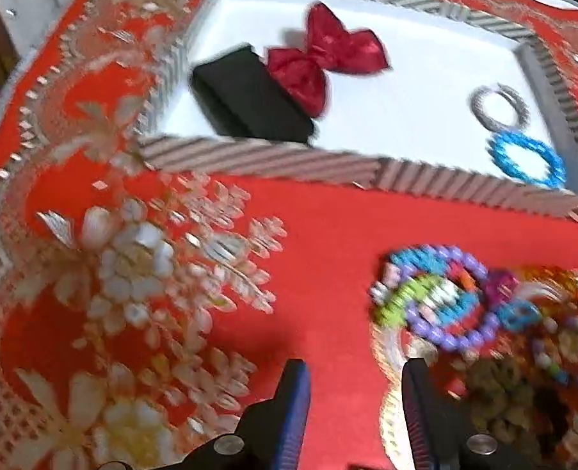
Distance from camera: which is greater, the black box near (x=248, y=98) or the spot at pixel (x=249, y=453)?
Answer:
the black box near (x=248, y=98)
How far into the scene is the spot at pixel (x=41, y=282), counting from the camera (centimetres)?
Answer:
approximately 21.2 centimetres
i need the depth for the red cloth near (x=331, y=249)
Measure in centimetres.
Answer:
approximately 23.0 centimetres
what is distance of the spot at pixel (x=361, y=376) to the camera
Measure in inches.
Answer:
approximately 7.7 inches
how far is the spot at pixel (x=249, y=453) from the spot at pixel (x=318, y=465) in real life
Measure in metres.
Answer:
approximately 0.122 metres
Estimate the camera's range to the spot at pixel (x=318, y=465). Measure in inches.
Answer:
approximately 6.8 inches
